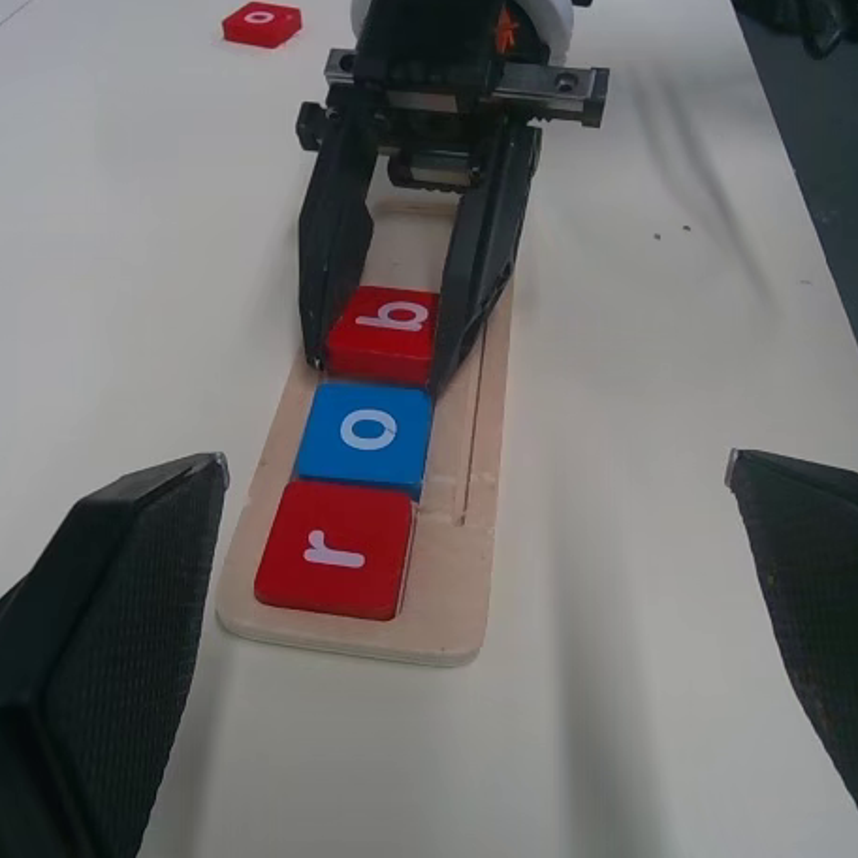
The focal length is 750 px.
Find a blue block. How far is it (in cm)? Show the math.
Pixel: (367, 429)
Opposite edges: (308, 423), (426, 446)
Apparent span = √((426 − 308)² + (446 − 423)²) = 120 px
Physical span ≈ 3.1 cm
Distance = focal length × physical span / apparent span = 750 × 3.1 / 120 = 19.4 cm
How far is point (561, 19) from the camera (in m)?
0.202
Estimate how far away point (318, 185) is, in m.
0.206
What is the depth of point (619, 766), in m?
0.146
